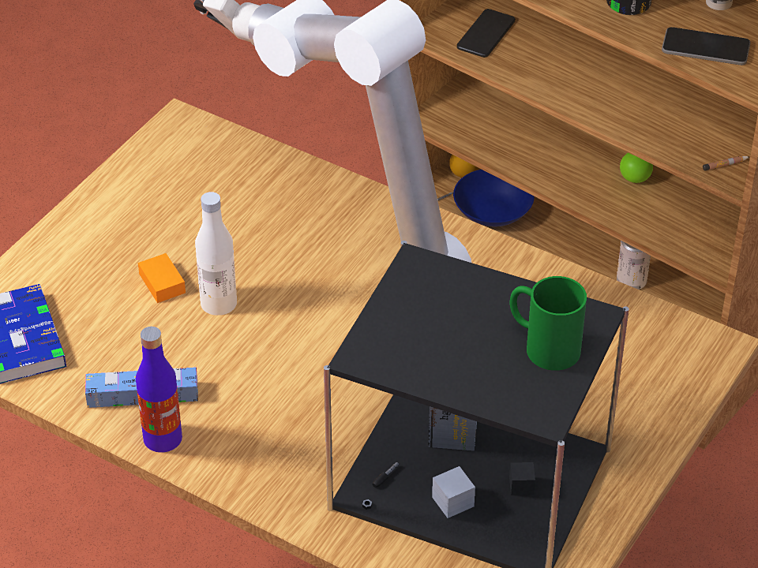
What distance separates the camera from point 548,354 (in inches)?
104.34

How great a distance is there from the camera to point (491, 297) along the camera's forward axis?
2.771m

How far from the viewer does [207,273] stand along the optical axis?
122.51 inches

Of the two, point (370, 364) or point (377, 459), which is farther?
point (377, 459)

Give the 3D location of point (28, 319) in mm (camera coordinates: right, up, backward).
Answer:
(-566, -57, -3132)

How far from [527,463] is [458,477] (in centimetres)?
11.2

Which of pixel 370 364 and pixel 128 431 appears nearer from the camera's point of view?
pixel 370 364

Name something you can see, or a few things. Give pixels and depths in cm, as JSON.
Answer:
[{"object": "plug", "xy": [384, 476], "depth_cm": 290.6}, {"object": "bottle", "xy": [215, 259], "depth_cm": 308.8}]

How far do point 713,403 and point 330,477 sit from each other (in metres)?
0.637

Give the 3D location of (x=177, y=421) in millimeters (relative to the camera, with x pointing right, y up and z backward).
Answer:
(-306, -209, -2943)

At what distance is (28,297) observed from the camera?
3.166m

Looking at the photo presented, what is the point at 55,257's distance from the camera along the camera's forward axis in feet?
10.736

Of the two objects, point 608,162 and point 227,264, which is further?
point 608,162

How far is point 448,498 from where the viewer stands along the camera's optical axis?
9.293 ft

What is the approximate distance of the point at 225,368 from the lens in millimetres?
3092

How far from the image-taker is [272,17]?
300.7 cm

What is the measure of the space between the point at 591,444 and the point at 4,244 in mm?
2113

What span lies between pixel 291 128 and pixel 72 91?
59.6cm
